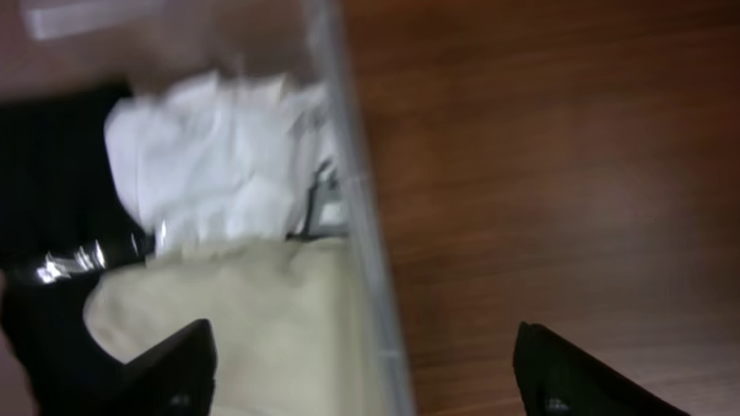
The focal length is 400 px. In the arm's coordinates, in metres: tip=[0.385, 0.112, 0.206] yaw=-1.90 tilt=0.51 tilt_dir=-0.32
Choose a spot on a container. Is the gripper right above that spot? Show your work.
Container: at (85, 28)
Going straight down, the gripper lands at: (375, 283)
Offset right in the picture ≈ -0.247 m
Offset up in the picture ≈ 0.191 m
Picture right, in the arm's axes = (cos(yaw), sin(yaw)) = (cos(-1.90), sin(-1.90)) = (-0.323, -0.946)
Picture up, in the arm's axes = (-sin(yaw), cos(yaw)) = (0.946, -0.323)
Move = offset right * picture right + offset up * picture up = -0.247 * (-0.323, -0.946) + 0.191 * (0.946, -0.323) = (0.260, 0.172) m
Goal = tip + move = (0.385, 0.112) + (0.260, 0.172) = (0.645, 0.284) m
Length of the move = sqrt(0.260^2 + 0.172^2) = 0.312 m
Lined up (within 0.02 m)? 0.312 >= 0.02, so no
